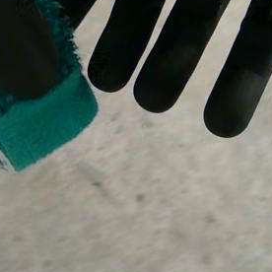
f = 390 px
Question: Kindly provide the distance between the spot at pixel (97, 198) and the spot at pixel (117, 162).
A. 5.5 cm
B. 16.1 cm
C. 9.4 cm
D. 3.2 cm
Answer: A. 5.5 cm

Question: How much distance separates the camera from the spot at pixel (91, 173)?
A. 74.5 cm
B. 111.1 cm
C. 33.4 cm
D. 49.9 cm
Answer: D. 49.9 cm

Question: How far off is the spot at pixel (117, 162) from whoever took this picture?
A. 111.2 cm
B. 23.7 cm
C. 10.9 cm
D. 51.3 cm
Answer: D. 51.3 cm

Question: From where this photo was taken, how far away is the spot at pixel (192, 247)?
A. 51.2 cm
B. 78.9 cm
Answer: A. 51.2 cm

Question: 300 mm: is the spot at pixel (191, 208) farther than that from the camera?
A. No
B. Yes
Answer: B. Yes

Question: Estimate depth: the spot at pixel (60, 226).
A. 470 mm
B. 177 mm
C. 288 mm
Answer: A. 470 mm

